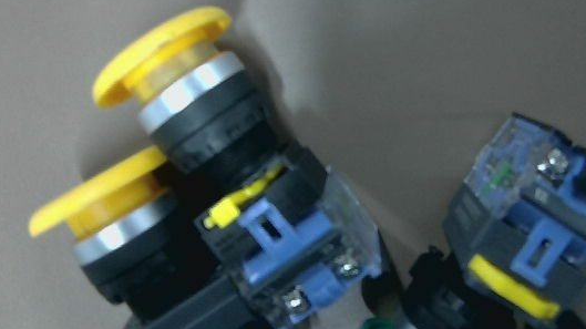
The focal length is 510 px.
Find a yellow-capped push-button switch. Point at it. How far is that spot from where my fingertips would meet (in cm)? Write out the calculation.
Where the fingertips would meet: at (389, 304), depth ≈ 16.0 cm
Yellow-capped push-button switch: at (121, 189), depth ≈ 13.7 cm
Ahead = object depth − fingertip depth = 13.7 − 16.0 = -2.3 cm
Right of the fingertips ≈ -7.3 cm
Down from the fingertips ≈ -3.9 cm
Total distance = √(ahead² + right² + down²) = √((-2.3)² + (-7.3)² + (-3.9)²) = 8.6 cm
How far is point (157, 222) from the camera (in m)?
0.135
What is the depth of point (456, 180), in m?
0.161
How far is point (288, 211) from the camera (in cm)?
12.8
